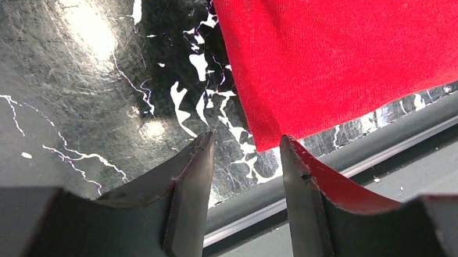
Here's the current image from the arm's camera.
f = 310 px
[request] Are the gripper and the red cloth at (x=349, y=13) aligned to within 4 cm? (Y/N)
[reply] N
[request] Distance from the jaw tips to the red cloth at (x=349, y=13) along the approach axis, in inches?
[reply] 1.7 in
